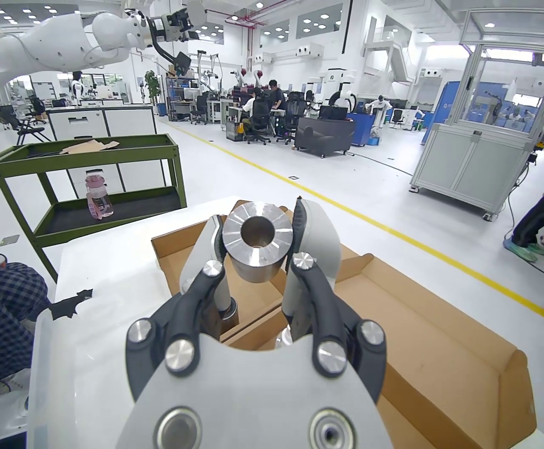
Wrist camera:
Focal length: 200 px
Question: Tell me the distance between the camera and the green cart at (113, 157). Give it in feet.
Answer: The depth is 2.5 ft.

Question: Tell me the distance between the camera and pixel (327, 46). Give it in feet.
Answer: The depth is 15.3 ft.

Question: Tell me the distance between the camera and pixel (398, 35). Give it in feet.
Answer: The depth is 13.4 ft.

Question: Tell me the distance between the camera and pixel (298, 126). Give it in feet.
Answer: The depth is 11.3 ft.

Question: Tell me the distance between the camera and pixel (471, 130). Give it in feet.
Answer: The depth is 5.8 ft.

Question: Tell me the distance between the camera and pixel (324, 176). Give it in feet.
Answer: The depth is 8.6 ft.

